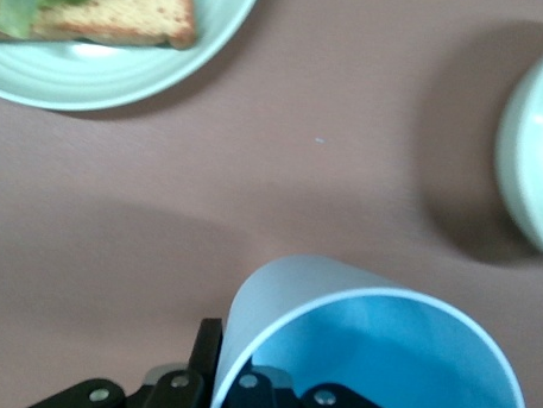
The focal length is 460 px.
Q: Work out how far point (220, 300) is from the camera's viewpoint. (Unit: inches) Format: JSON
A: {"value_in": 10.1}
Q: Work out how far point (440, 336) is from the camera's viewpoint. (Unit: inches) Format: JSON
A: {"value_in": 6.1}
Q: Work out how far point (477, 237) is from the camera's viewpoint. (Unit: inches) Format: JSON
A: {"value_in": 10.4}
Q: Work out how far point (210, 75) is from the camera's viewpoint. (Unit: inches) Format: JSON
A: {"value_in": 9.6}
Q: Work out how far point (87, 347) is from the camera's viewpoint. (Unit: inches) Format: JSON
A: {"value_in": 10.0}
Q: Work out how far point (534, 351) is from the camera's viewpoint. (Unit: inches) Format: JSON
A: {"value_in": 10.7}
